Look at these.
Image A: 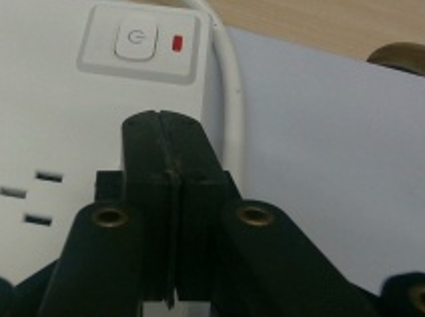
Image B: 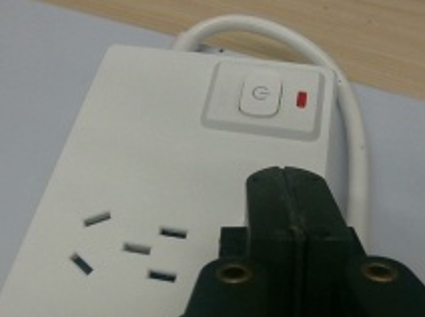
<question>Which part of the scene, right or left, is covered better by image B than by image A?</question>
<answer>left</answer>
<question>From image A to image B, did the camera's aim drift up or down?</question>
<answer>up</answer>
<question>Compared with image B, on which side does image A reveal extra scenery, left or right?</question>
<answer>right</answer>
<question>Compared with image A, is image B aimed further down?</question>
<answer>no</answer>
